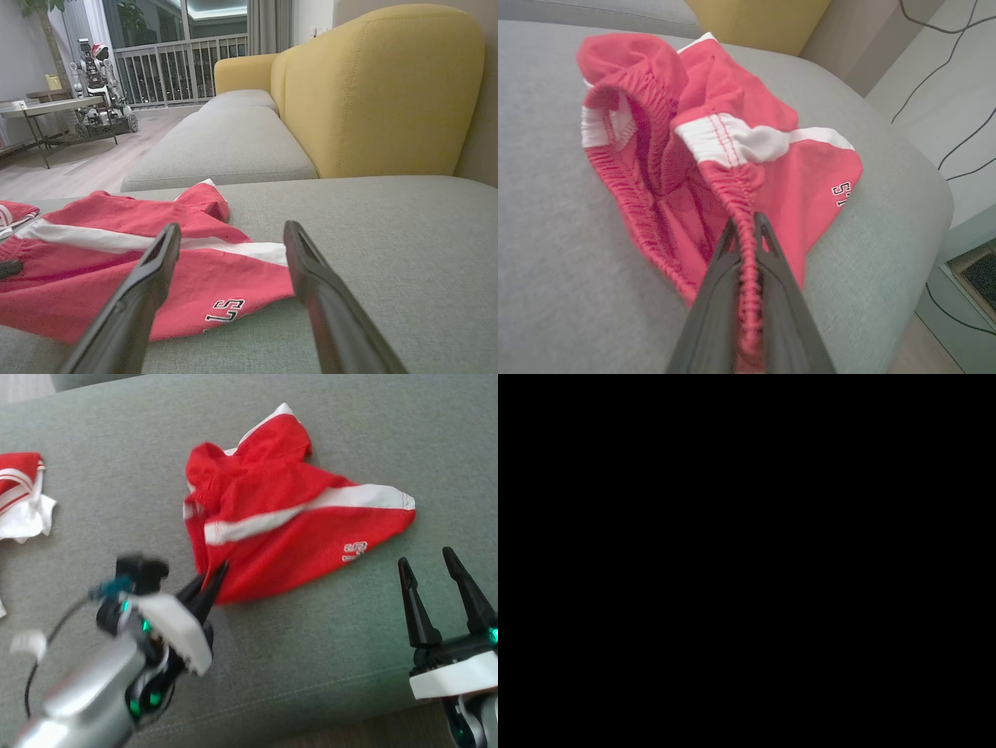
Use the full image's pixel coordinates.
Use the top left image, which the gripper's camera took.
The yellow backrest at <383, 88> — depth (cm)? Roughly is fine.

58 centimeters from the camera.

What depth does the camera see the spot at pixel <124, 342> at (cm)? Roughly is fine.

Roughly 6 centimeters from the viewpoint.

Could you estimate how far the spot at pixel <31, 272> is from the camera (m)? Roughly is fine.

Looks like 0.20 meters.

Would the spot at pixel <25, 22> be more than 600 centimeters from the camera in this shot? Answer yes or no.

No

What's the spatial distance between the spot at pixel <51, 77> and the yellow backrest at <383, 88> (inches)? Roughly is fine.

Close to 137 inches.

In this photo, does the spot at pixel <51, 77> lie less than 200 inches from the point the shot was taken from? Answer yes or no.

Yes

